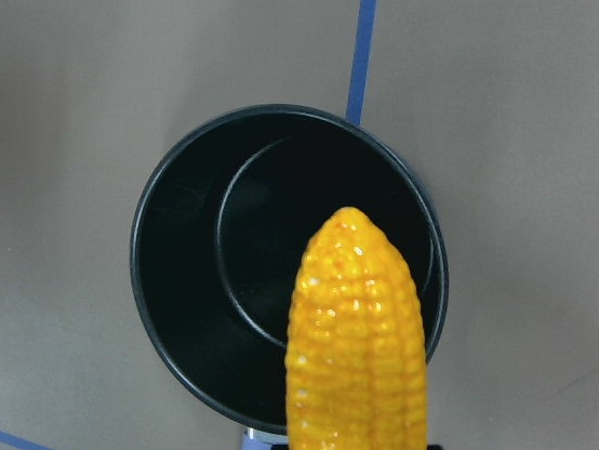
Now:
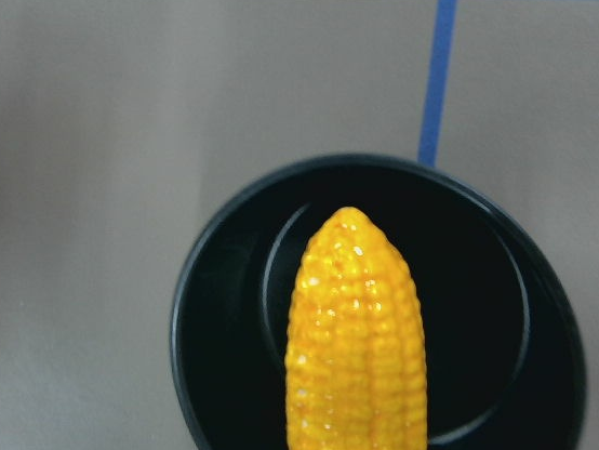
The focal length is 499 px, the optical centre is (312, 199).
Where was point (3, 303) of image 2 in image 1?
out of view
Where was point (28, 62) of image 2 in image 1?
[12, 33]
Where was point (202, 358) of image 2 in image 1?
[160, 281]
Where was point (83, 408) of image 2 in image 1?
[66, 340]
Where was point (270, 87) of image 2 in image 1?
[223, 55]
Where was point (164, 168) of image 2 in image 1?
[133, 127]
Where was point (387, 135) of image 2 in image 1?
[321, 97]
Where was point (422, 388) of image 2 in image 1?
moved
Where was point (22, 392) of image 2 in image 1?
[11, 328]
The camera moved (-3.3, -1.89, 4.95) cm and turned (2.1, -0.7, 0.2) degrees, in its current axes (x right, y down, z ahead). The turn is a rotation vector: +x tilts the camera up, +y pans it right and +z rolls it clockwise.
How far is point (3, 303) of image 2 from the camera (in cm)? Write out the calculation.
Match in image 1: out of view, so can't triangulate
Depth ≈ 37.8 cm
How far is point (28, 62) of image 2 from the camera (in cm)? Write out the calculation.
Match in image 1: (12, 33)
Lens distortion: small
Corrected for the turn = (12, 33) rotated by (-2.1, 0.7, -0.2) degrees = (23, 55)
Parallax in y = 55 - 62 = -7 px, too small to triangulate
Depth ≈ 35.7 cm
